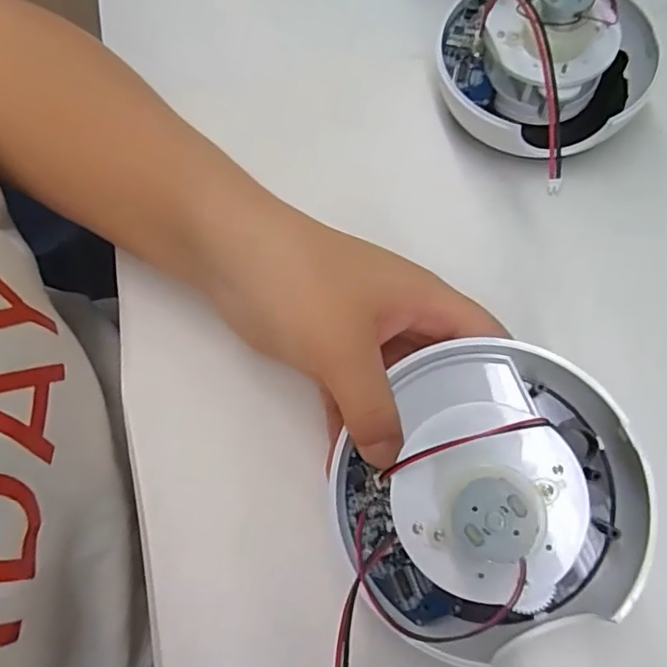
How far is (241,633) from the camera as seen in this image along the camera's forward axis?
236 mm

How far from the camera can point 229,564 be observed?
0.807 ft

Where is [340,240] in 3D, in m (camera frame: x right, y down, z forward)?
(0.003, -0.035, 0.217)

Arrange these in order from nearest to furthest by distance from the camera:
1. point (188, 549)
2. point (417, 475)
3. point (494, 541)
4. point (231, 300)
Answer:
1. point (494, 541)
2. point (417, 475)
3. point (231, 300)
4. point (188, 549)

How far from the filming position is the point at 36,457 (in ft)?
0.700

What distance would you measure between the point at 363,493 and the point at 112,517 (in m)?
0.118

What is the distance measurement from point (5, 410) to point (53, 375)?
26mm

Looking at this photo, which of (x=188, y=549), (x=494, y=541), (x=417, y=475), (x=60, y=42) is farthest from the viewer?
(x=60, y=42)

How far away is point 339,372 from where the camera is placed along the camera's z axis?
0.200 m

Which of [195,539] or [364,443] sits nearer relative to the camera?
[364,443]

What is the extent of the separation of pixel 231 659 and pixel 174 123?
0.223 metres

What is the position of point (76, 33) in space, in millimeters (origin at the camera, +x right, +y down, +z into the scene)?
(-122, -143, 274)

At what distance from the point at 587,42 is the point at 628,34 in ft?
0.158

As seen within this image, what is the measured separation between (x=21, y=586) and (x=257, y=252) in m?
0.142

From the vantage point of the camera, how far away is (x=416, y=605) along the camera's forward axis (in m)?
0.206

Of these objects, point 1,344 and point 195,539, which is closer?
point 1,344

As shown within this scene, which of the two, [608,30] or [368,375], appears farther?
[608,30]

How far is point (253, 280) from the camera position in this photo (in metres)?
0.205

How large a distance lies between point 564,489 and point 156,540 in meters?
0.165

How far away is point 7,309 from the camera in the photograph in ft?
0.708

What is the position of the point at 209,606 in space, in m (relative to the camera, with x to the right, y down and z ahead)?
(-0.050, 0.111, 0.239)

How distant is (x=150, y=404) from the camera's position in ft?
0.870

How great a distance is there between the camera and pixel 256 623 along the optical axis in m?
0.238
